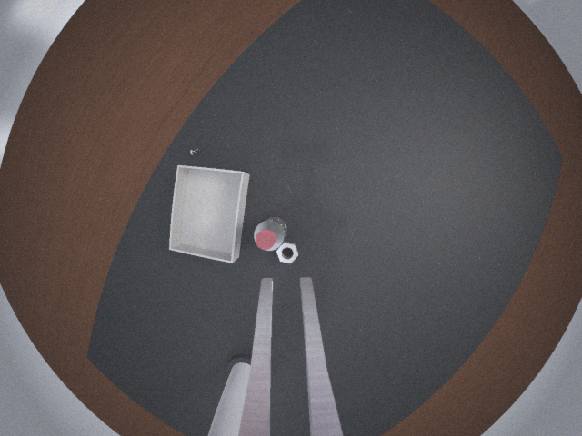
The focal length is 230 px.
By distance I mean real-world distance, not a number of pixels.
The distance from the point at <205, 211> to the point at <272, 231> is 200 millimetres.
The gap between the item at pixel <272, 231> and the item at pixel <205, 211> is 43 millimetres.
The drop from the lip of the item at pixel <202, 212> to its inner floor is 46 millimetres.
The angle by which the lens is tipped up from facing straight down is 5 deg.
